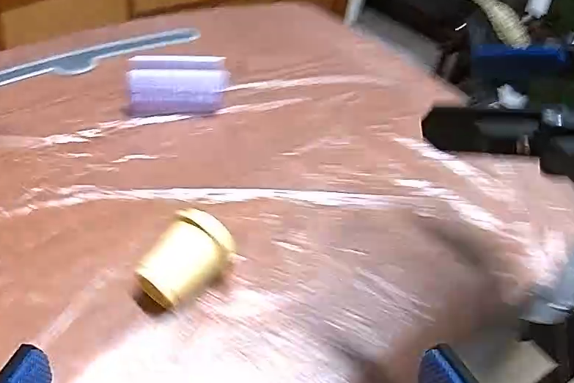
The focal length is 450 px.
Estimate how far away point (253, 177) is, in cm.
29.5
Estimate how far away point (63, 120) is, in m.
0.316
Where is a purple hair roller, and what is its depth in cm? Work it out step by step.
Location: (160, 83)
Endpoints: (127, 85), (226, 85)
Apparent size = 226 − 127 = 99 px
Real size ≈ 7.3 cm
Depth = focal length × real size ÷ apparent size = 450 × 7.3 ÷ 99 = 33.2 cm
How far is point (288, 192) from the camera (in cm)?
28.8
